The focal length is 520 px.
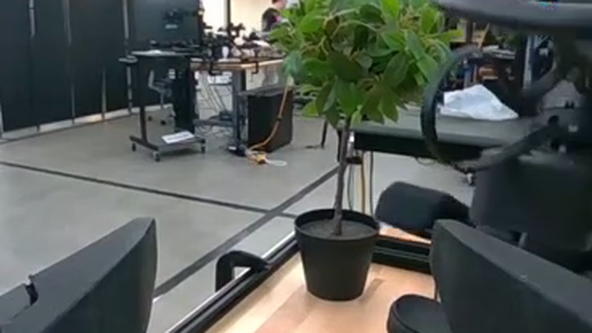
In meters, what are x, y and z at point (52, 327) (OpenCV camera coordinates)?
(-0.029, 0.019, 0.060)

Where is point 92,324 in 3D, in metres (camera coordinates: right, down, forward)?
(-0.028, 0.022, 0.070)

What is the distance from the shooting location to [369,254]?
0.75 metres

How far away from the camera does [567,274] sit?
0.08 metres

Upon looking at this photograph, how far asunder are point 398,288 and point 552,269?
0.71 m

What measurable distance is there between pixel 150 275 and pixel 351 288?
2.185ft

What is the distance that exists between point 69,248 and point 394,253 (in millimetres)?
2885

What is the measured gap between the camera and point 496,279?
0.09 meters

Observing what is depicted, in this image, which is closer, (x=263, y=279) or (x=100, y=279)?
(x=100, y=279)

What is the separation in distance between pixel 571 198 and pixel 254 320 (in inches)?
20.60

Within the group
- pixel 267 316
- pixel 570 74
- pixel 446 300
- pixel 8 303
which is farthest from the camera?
pixel 267 316

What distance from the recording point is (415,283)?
2.576 feet

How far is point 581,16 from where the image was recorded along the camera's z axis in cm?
20.7

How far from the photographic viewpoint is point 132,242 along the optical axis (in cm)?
8.9

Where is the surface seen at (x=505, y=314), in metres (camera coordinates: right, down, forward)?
(0.032, 0.023, 0.084)

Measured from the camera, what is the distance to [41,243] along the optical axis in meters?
3.28

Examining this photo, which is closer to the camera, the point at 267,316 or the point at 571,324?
the point at 571,324

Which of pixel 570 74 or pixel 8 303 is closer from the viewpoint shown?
pixel 8 303

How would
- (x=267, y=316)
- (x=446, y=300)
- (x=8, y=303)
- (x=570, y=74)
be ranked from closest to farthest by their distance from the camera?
(x=8, y=303), (x=446, y=300), (x=570, y=74), (x=267, y=316)

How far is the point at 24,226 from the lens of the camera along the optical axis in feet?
11.70

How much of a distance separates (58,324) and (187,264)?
3.09 m

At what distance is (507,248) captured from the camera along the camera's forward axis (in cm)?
9.4

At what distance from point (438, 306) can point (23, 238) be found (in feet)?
11.15
